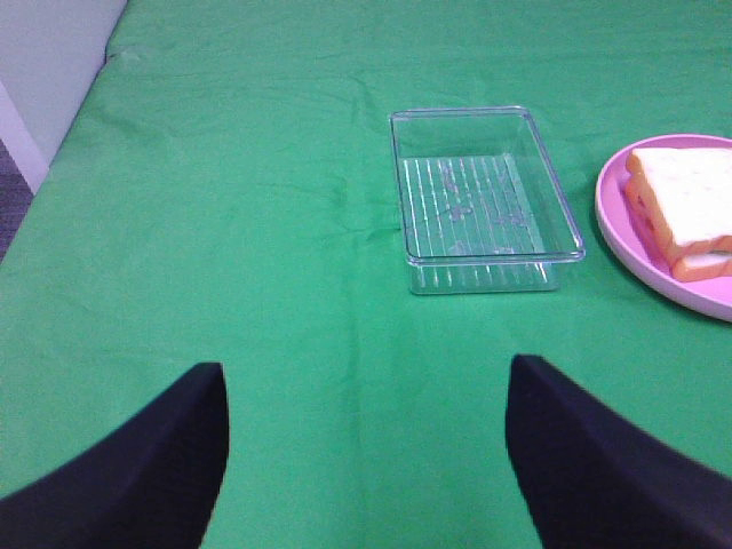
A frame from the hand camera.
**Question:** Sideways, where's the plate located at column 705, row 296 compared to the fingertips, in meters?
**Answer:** right: 0.252

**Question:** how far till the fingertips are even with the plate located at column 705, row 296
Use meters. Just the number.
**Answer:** 0.269

